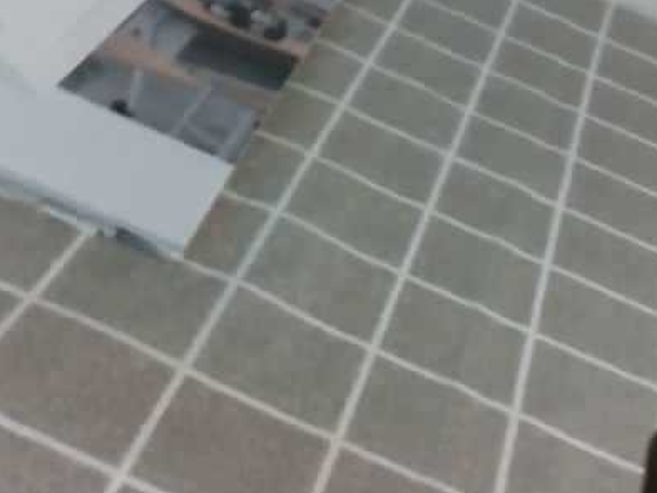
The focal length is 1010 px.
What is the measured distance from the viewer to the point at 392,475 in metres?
0.29

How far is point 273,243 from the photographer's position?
0.35 m

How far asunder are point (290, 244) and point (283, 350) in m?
0.05

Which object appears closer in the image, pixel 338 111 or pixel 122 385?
pixel 122 385

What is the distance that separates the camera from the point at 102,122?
0.34 m

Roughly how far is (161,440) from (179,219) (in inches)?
3.09

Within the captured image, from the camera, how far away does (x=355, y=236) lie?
0.36m

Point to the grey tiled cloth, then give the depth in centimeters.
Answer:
[452,244], 37.8 centimeters

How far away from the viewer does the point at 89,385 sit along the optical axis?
282 millimetres

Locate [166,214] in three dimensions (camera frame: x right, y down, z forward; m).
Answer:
(-0.052, -0.010, 0.325)

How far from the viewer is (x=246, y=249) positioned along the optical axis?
0.34 metres

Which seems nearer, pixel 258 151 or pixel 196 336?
pixel 196 336

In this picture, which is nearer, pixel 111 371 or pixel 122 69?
pixel 111 371

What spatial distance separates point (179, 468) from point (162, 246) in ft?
0.25

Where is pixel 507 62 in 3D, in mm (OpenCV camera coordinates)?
(86, -89, 489)

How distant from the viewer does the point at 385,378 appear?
320 millimetres

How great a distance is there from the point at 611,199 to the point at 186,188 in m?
0.19

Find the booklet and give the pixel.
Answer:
[209, 44]

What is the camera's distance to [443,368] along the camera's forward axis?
1.088 feet
